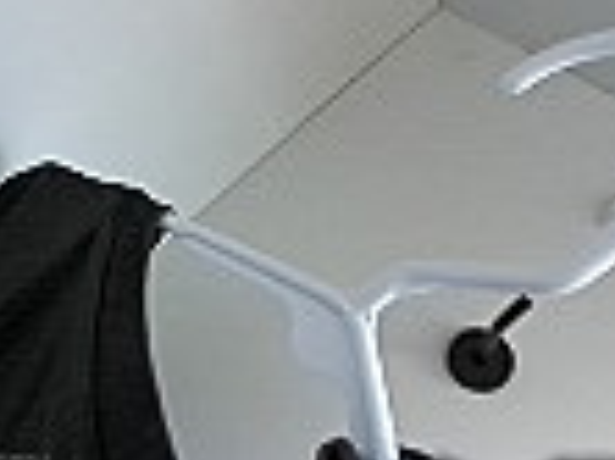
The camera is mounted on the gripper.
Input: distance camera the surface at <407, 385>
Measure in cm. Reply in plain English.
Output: The surface at <407, 385> appears at a camera distance of 30.5 cm.
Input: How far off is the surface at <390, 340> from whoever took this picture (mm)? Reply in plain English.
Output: The range from the camera to the surface at <390, 340> is 321 mm.
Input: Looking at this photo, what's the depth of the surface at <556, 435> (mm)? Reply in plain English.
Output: Relative to the camera, the surface at <556, 435> sits at a depth of 287 mm.
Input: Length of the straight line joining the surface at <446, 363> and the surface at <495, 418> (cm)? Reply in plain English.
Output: The straight-line distance between the surface at <446, 363> and the surface at <495, 418> is 4.1 cm.
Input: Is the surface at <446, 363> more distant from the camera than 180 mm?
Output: yes
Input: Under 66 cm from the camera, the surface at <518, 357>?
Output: yes
